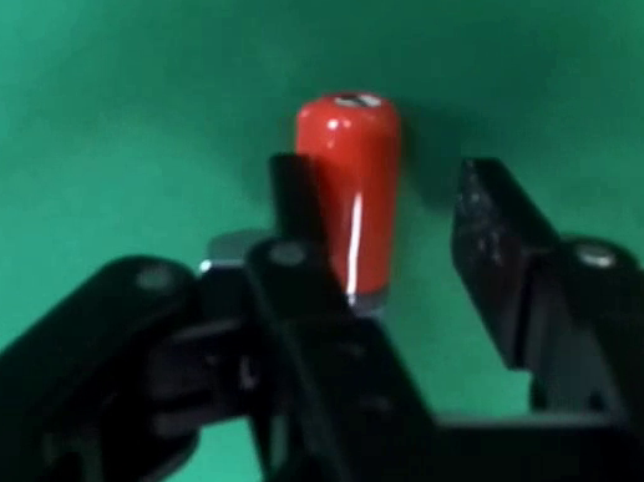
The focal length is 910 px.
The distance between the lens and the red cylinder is 0.167 m.
